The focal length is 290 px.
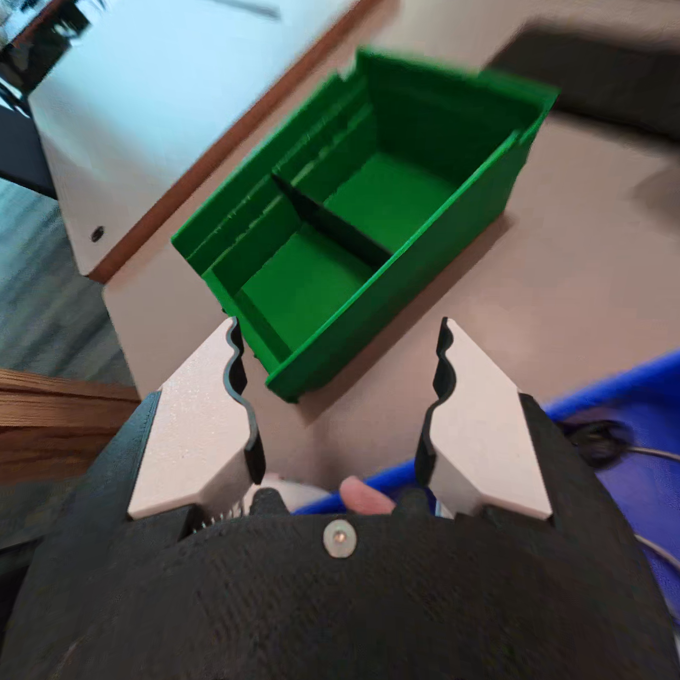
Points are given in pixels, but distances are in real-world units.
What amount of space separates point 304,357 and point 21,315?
310.9 centimetres

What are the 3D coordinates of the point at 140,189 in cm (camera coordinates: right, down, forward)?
(-36.6, -27.7, 52.5)

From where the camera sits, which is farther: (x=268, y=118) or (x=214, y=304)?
(x=268, y=118)

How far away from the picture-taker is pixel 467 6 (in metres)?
0.40

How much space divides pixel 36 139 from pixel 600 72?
1.38m

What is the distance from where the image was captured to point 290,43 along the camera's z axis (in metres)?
0.49

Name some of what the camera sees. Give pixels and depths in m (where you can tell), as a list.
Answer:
- green bin (368, 220): 0.343 m
- black divider (332, 224)

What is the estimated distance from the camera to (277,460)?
294mm

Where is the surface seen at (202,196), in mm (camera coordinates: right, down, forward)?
(-234, -246, 487)

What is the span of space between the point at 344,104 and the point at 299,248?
6.30 inches

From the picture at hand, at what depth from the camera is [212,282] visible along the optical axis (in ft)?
1.09

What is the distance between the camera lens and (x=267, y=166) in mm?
311

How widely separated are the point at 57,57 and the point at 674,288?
11.049 ft

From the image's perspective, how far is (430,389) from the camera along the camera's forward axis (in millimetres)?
260

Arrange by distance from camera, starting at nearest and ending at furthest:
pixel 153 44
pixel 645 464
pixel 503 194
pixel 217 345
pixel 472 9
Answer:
pixel 217 345
pixel 645 464
pixel 503 194
pixel 472 9
pixel 153 44

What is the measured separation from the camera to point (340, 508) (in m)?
0.17

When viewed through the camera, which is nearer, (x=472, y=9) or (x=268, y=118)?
(x=472, y=9)

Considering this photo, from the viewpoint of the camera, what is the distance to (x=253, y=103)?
475 mm
